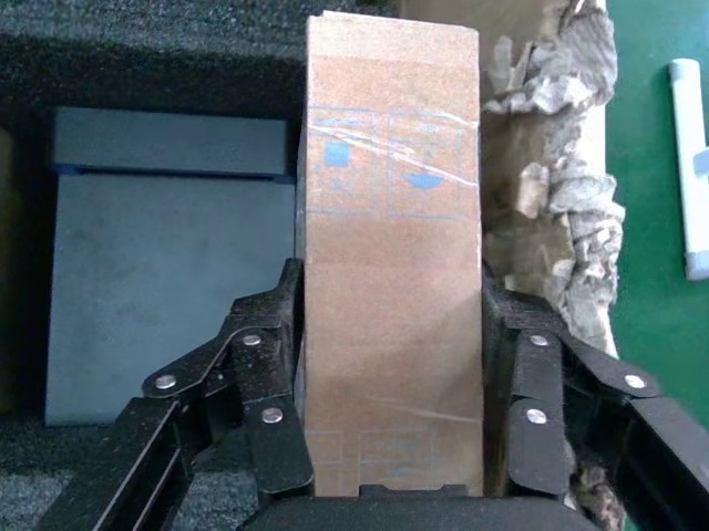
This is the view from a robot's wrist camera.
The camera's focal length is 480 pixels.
1. Tell me how far into the scene the box at x=391, y=133 sits, measured from the camera. [centimeters] A rough figure will do. Number only.
14
2. Which one is farther, camera-wise: the surface at x=326, y=145 or the surface at x=105, y=123?
surface at x=105, y=123
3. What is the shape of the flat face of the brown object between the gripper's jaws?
It is a long rectangle.
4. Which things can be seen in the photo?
There is a cardboard box, a black gripper, a dark grey box-like object, dark foam-like material, a torn, ragged edge and a white bar-shaped object.
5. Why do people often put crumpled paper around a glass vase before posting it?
The paper cushions the vase so it is less likely to break on the way.
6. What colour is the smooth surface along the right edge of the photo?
The smooth surface there is green.
